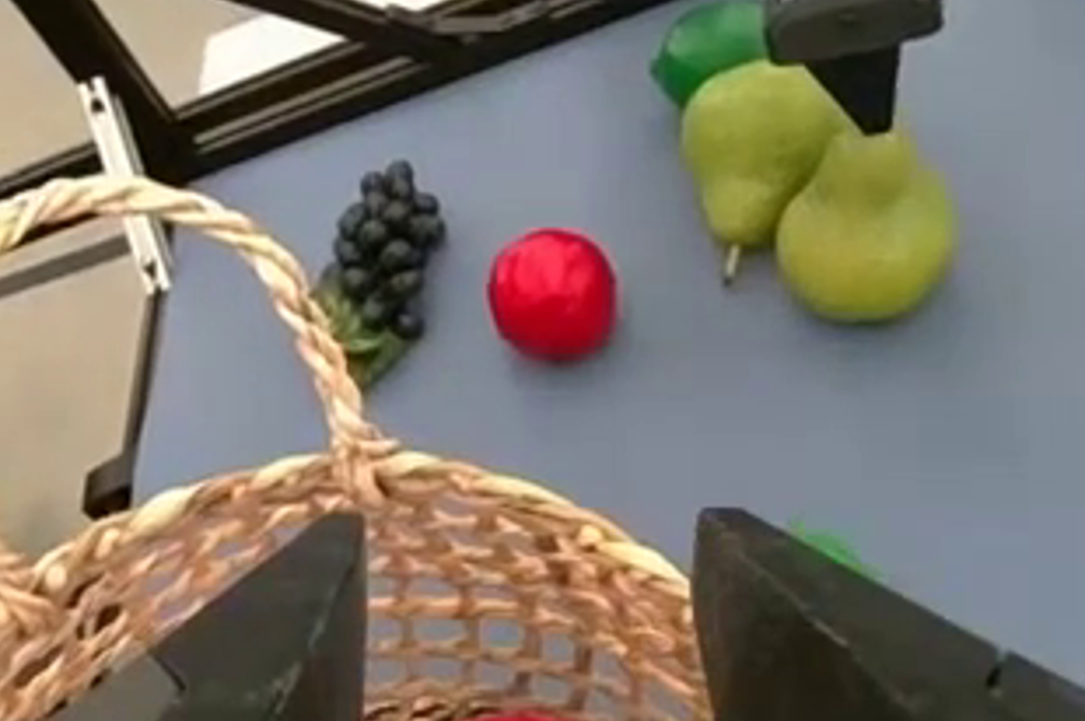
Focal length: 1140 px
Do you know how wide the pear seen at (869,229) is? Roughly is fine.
~0.07m
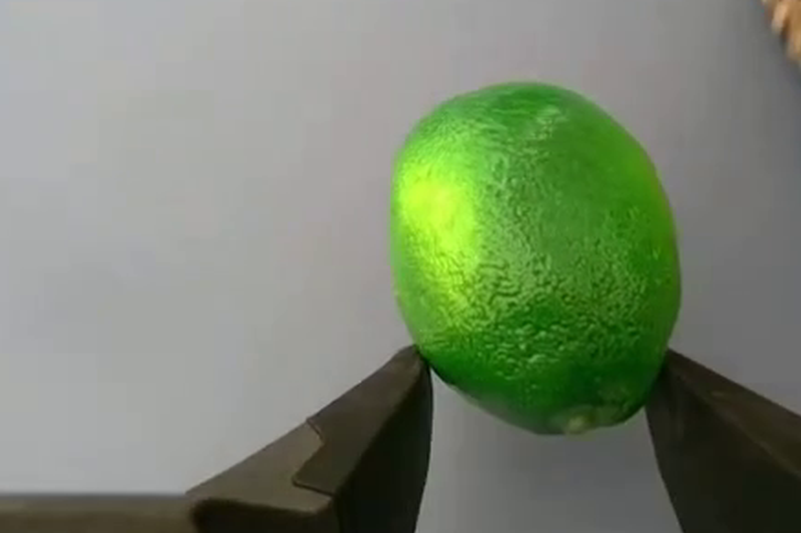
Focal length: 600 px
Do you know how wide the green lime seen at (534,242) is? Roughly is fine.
~0.04m
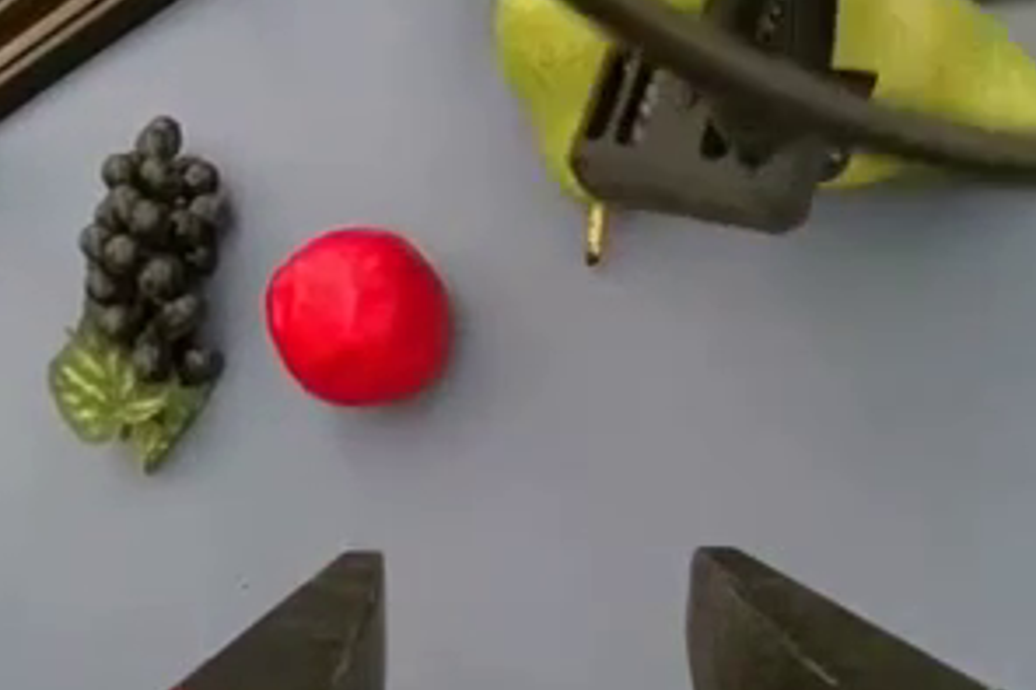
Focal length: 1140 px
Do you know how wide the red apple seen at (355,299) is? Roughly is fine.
~0.07m
